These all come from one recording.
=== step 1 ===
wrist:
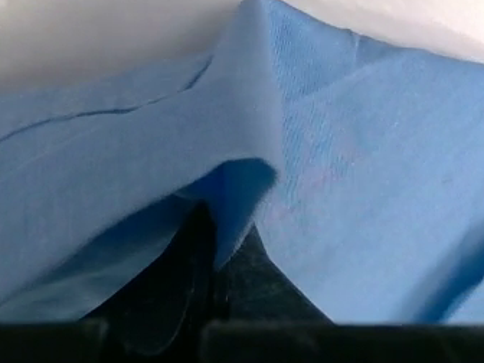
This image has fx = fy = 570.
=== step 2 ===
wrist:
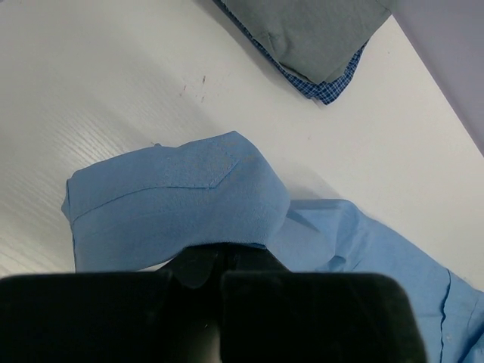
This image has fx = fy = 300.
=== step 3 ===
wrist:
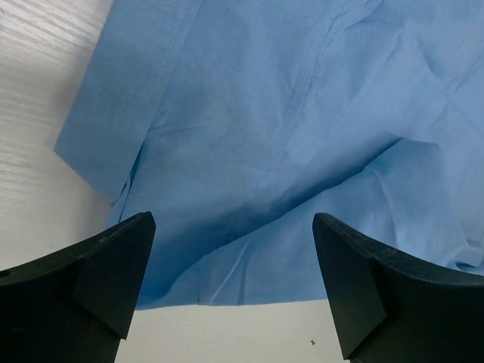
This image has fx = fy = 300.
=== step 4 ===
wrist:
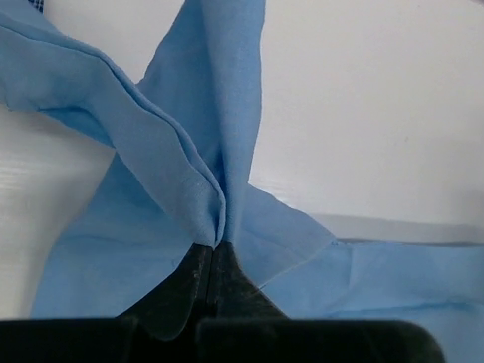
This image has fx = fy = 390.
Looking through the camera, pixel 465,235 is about forty-nine centimetres away.
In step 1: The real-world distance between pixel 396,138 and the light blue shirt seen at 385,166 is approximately one centimetre.
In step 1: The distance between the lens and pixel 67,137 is fourteen centimetres.
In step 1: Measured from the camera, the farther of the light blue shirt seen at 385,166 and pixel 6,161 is the light blue shirt seen at 385,166.
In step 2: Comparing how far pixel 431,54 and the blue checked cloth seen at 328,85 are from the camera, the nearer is the blue checked cloth seen at 328,85.
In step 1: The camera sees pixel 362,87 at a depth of sixteen centimetres.
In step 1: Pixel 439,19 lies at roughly seventeen centimetres from the camera.
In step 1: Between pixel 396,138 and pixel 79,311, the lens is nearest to pixel 79,311.
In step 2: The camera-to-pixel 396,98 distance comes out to forty-one centimetres.
